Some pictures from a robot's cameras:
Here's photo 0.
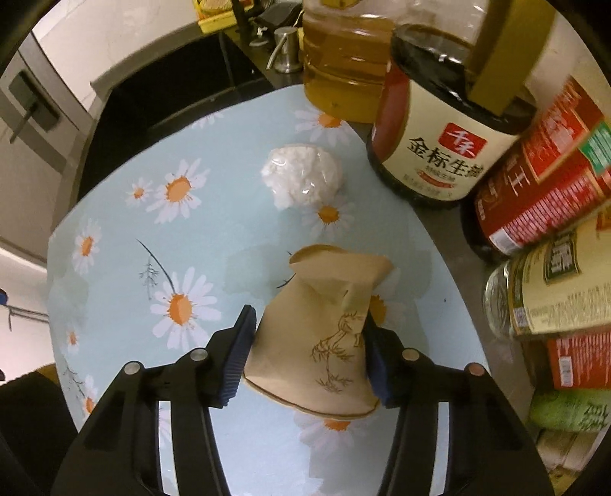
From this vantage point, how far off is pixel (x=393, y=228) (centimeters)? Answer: 16.0
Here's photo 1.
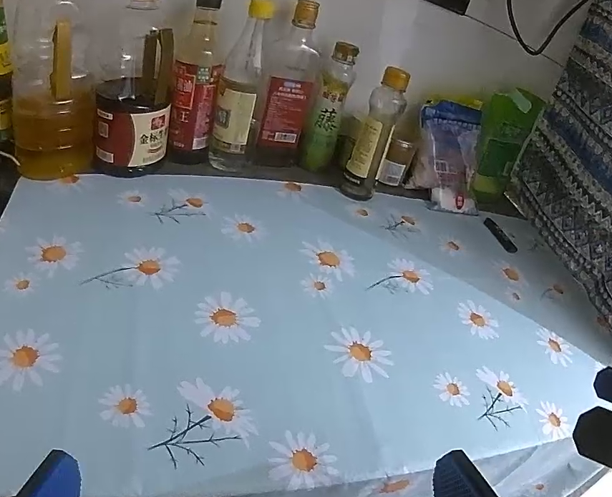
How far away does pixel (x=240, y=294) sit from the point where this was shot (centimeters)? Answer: 42.8
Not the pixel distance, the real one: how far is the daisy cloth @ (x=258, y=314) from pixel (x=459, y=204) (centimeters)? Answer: 43.5
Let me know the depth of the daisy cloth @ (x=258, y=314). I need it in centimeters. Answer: 41.5
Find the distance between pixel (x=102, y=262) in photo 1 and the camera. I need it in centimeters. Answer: 41.5
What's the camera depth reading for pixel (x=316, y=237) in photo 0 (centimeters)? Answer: 16.1
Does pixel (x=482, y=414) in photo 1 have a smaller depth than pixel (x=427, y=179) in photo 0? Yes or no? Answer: no
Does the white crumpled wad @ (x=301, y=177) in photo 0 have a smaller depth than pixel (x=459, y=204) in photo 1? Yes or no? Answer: yes
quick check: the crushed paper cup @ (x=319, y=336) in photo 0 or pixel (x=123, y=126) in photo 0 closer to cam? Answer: crushed paper cup @ (x=319, y=336) in photo 0
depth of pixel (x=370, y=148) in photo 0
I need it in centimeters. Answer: 17.1
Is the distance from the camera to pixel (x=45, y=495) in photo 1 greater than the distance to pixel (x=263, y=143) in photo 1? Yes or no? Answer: no
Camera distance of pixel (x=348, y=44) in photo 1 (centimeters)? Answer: 57.5
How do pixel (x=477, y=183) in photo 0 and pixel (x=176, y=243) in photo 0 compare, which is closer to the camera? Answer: pixel (x=477, y=183) in photo 0
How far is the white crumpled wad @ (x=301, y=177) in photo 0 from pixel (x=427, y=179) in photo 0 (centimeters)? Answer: 8.2
